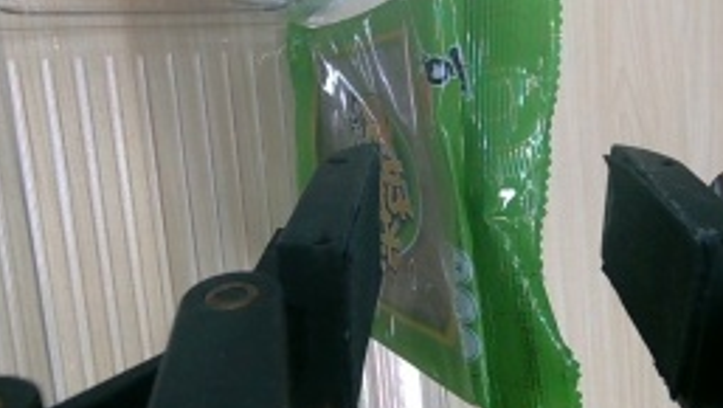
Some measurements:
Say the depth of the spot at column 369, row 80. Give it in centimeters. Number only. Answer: 17.5
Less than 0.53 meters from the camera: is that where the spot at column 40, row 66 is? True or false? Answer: True.
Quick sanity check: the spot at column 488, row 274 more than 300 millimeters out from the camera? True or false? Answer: False.
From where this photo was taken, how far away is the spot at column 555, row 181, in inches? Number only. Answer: 12.5
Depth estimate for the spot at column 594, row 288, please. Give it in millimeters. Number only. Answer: 337
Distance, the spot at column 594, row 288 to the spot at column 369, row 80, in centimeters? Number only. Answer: 22.3
